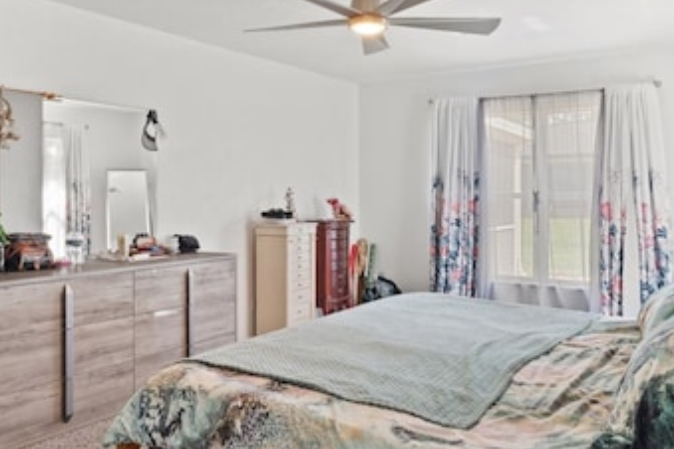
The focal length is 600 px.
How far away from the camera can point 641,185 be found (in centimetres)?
490

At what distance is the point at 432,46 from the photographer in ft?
15.9

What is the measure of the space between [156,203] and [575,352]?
126 inches

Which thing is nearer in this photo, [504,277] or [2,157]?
[2,157]

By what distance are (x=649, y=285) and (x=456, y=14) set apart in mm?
2779

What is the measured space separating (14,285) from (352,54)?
126 inches

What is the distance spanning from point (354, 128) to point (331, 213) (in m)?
1.04

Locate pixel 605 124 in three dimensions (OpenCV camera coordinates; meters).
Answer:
(2.35, -0.89, 5.07)

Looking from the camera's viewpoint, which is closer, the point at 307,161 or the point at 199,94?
the point at 199,94

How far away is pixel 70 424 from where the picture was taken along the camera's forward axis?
3.61 m

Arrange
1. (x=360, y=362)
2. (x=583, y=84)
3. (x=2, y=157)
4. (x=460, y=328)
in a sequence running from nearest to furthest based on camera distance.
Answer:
(x=360, y=362), (x=460, y=328), (x=2, y=157), (x=583, y=84)

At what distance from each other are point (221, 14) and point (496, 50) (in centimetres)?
237

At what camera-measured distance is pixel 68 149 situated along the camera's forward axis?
4.02 meters

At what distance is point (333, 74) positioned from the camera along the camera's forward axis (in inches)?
240

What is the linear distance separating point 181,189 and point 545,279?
10.9 ft

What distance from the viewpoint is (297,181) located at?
5.87 metres

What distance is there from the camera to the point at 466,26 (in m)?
3.09

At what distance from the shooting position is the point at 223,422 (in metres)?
2.07

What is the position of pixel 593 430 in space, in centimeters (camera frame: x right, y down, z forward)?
(76, 60, 178)

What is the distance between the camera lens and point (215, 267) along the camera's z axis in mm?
4481

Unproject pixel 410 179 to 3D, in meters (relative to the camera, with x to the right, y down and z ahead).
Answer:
(0.79, -0.49, 6.30)

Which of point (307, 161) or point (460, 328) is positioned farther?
point (307, 161)

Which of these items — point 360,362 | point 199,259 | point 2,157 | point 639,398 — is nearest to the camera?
point 639,398
